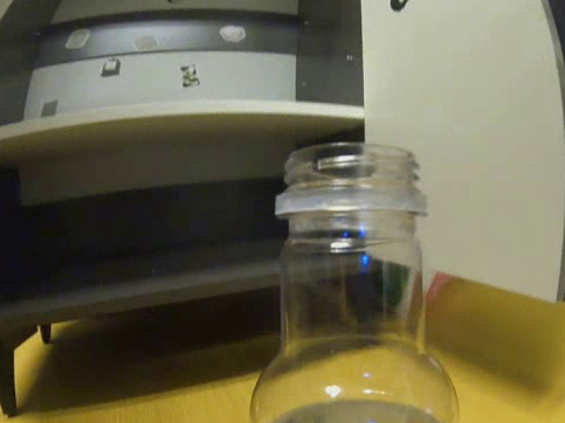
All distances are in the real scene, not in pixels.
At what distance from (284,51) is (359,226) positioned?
2.296 feet

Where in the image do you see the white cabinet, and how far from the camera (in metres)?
(171,116), 0.358 metres

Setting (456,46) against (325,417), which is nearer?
(325,417)

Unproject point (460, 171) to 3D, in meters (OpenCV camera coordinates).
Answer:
(0.154, -0.047, 0.305)

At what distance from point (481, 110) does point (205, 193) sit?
0.46 meters

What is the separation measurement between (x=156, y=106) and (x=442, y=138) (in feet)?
0.90

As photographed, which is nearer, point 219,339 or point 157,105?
point 157,105

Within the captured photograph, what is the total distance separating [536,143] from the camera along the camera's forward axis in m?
0.23

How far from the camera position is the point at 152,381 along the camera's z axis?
41.6cm

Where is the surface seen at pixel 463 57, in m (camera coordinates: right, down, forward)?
(0.151, -0.170, 0.289)

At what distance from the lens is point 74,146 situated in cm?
42.0

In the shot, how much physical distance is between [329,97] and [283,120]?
16.2cm

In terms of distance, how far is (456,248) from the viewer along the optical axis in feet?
1.02

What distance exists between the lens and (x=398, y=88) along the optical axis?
0.38 metres

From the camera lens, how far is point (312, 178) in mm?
99

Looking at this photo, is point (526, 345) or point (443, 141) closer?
point (443, 141)

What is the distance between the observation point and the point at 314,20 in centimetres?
60.5

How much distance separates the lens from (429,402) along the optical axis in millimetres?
82
